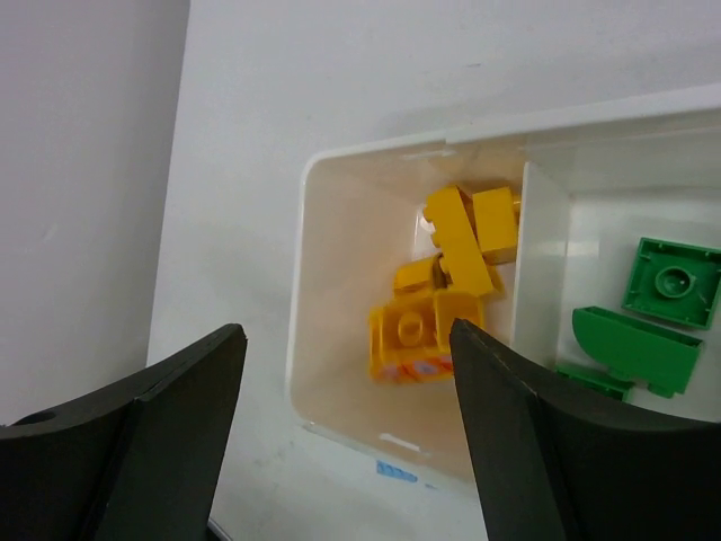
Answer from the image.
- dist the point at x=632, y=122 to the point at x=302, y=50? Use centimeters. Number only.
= 31.4
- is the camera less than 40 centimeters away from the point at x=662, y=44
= yep
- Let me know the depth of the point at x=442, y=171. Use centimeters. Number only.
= 22.1
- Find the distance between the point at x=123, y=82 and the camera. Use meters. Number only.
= 0.542
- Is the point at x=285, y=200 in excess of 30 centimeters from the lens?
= yep
